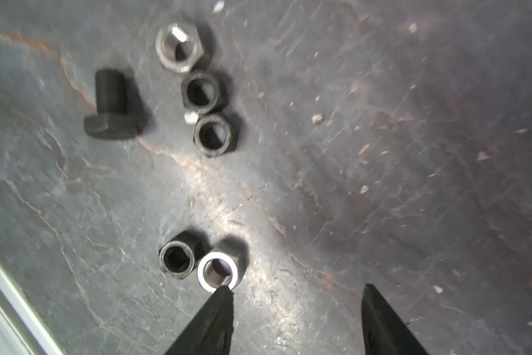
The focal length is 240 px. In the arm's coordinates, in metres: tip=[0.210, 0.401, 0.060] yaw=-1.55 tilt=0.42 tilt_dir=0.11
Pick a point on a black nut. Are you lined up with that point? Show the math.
Black nut: at (176, 259)
Where the gripper would land: (297, 253)
Gap right in the picture ≈ -0.071 m
Gap up in the picture ≈ -0.004 m
Picture right, in the arm's axes = (cos(yaw), sin(yaw)) = (cos(-1.55), sin(-1.55)) = (0.021, -1.000)
Picture up, in the arm's axes = (-sin(yaw), cos(yaw)) = (1.000, 0.021)
Move = gap right * picture right + gap up * picture up = -0.071 * (0.021, -1.000) + (-0.004) * (1.000, 0.021) = (-0.005, 0.071) m
Target = tip + move = (0.210, 0.401) + (-0.005, 0.071) = (0.205, 0.472) m
Length of the move = sqrt((-0.005)^2 + 0.071^2) = 0.071 m
Lined up (within 0.02 m)? 0.071 >= 0.02, so no
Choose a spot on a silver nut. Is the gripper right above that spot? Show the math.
Silver nut: at (218, 271)
Where the gripper would land: (297, 253)
Gap right in the picture ≈ -0.048 m
Gap up in the picture ≈ -0.011 m
Picture right, in the arm's axes = (cos(yaw), sin(yaw)) = (cos(-1.55), sin(-1.55)) = (0.021, -1.000)
Picture up, in the arm's axes = (-sin(yaw), cos(yaw)) = (1.000, 0.021)
Move = gap right * picture right + gap up * picture up = -0.048 * (0.021, -1.000) + (-0.011) * (1.000, 0.021) = (-0.012, 0.048) m
Target = tip + move = (0.210, 0.401) + (-0.012, 0.048) = (0.198, 0.449) m
Length of the move = sqrt((-0.012)^2 + 0.048^2) = 0.049 m
Lined up (within 0.02 m)? 0.049 >= 0.02, so no
